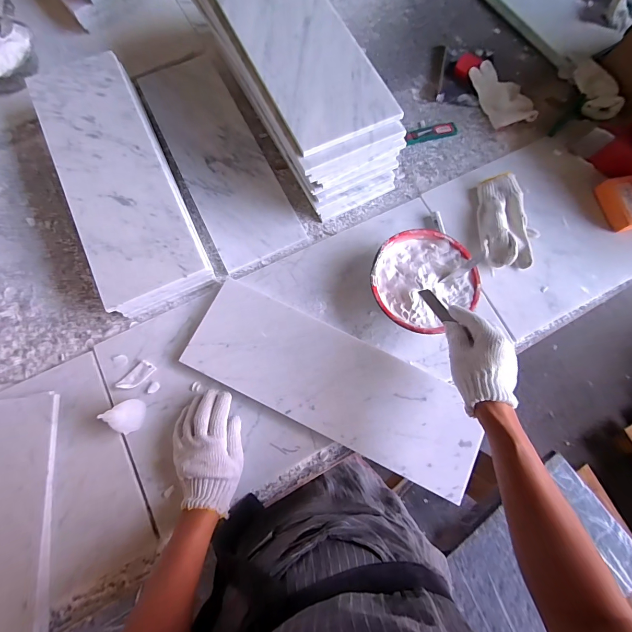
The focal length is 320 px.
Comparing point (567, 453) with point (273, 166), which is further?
point (567, 453)

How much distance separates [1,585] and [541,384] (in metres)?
1.507

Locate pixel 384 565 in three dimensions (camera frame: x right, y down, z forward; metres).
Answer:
(0.073, 0.266, 0.346)

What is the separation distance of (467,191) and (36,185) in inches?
31.48

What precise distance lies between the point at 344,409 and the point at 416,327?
163 mm

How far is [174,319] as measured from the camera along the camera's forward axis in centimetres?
52.5

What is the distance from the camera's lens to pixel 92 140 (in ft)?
1.751

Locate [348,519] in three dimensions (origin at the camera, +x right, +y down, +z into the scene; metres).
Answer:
(0.038, 0.242, 0.386)

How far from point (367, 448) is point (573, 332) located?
125.7cm

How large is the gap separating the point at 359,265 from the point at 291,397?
0.247 metres

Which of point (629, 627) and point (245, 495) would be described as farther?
point (245, 495)

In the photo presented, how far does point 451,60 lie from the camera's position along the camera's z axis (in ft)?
2.307

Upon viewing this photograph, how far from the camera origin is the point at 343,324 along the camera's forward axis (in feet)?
1.757

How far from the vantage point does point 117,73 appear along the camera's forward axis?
1.845 feet

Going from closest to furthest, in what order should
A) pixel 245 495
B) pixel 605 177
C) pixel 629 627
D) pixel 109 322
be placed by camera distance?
pixel 629 627 < pixel 245 495 < pixel 109 322 < pixel 605 177

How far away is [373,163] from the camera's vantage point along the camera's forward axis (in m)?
0.515

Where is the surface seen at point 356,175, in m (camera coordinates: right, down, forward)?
(0.065, -0.225, 0.521)

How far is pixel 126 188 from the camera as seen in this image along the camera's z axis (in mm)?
510

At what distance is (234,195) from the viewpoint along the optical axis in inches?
23.11

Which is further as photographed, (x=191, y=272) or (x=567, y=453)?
(x=567, y=453)

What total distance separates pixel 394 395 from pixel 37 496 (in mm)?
522

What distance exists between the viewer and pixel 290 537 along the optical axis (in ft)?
1.286

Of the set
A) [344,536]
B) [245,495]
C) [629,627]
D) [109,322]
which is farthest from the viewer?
[109,322]
